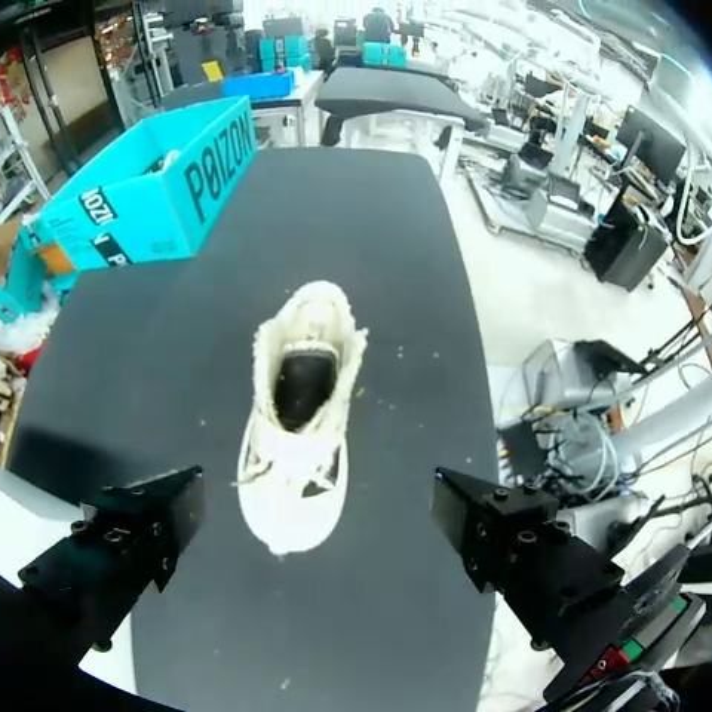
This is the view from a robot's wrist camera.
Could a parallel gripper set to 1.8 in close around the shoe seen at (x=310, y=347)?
no
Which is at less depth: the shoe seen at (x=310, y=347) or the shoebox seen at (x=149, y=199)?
the shoe
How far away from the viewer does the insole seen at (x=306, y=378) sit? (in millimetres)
263 mm
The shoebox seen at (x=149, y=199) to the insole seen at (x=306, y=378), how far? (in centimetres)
32.5 cm
